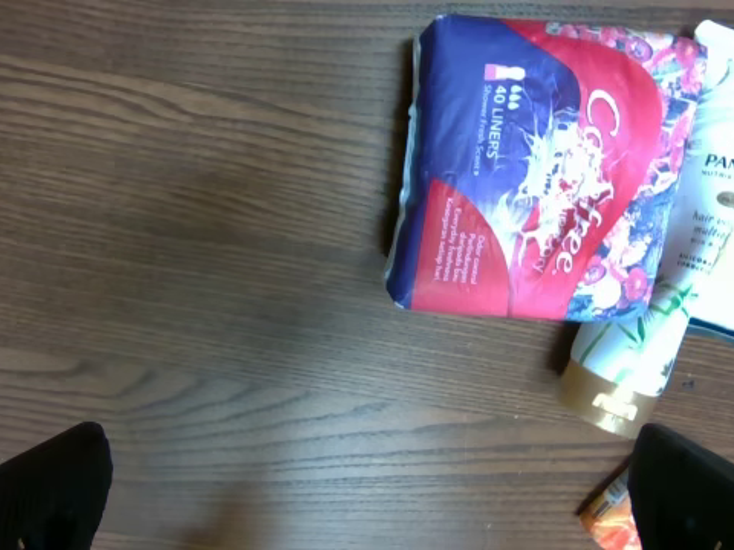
Prompt: In a straight line, how far is the packet at column 554, row 107 from the fingertips? (in centimeters)
Response: About 17.5 centimeters.

